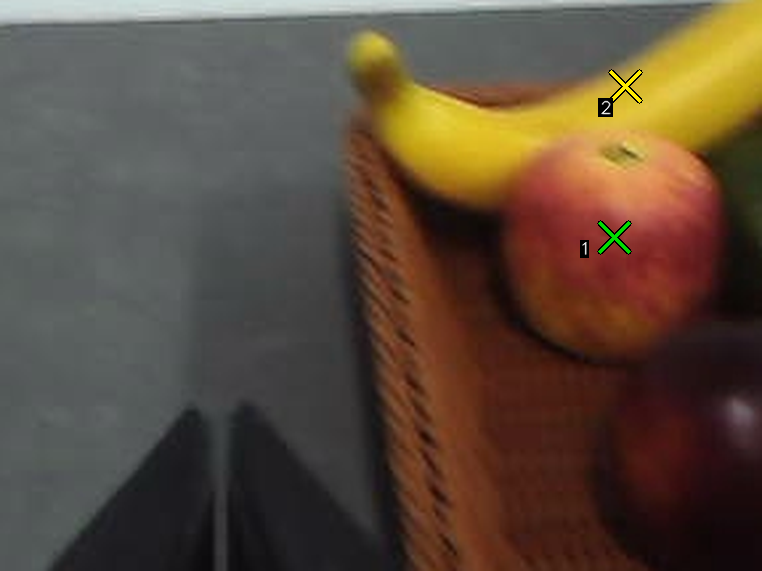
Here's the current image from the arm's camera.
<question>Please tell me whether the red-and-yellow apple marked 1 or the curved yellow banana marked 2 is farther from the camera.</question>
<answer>the curved yellow banana</answer>
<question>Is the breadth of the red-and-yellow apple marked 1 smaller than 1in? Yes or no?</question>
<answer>no</answer>
